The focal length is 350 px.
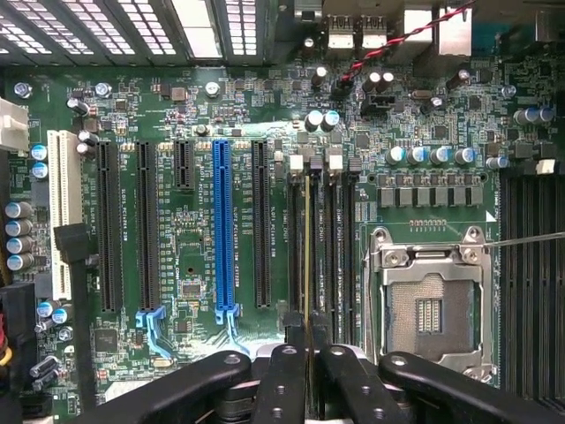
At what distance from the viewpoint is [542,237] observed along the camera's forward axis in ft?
0.628

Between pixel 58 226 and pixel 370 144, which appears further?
pixel 370 144

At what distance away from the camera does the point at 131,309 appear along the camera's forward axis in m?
0.190

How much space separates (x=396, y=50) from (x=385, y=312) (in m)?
0.140

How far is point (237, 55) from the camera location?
0.587ft

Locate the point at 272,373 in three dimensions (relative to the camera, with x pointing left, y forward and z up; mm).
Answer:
(2, 93, -42)

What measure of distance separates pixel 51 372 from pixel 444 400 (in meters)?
0.197

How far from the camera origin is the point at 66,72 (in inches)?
7.29

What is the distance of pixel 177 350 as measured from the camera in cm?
19.2

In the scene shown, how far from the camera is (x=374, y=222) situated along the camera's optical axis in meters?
0.197

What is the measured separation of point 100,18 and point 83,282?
122 mm

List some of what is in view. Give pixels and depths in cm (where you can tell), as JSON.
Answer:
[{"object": "motherboard", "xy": [195, 230], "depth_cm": 19.1}, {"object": "ram", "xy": [306, 253]}, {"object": "processor socket", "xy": [428, 305], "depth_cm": 19.8}]

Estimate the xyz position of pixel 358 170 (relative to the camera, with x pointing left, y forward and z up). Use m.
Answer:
(-0.039, 0.176, 0.023)

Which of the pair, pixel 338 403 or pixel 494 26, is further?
pixel 494 26

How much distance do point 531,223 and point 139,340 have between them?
0.233 meters

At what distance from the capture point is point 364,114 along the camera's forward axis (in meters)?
0.195

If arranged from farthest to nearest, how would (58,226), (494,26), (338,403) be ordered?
(494,26), (58,226), (338,403)

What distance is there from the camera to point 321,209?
194 millimetres
